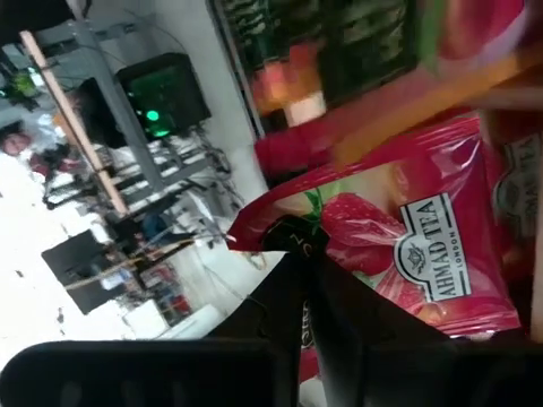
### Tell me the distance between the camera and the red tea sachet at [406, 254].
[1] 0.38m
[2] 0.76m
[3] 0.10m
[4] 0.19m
3

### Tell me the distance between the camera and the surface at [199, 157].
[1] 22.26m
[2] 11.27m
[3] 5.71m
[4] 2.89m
4

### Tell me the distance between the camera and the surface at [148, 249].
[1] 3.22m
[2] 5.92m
1

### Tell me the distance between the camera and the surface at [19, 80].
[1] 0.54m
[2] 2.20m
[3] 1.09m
2

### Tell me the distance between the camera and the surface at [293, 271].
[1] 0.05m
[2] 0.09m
2

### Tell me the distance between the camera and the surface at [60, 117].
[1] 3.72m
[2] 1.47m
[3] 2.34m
3

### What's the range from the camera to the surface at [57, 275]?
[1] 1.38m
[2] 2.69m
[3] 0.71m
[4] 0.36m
2

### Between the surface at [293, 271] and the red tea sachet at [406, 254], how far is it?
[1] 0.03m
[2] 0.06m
1

